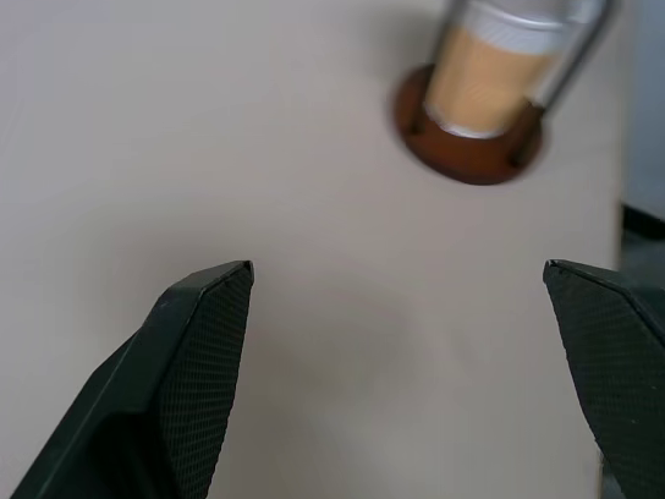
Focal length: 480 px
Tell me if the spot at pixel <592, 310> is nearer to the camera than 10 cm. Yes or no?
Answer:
Yes
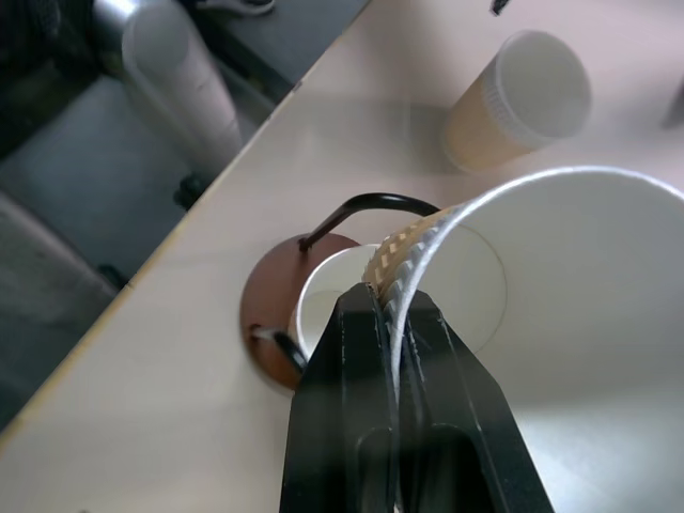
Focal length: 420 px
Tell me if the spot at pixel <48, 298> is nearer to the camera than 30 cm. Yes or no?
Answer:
No
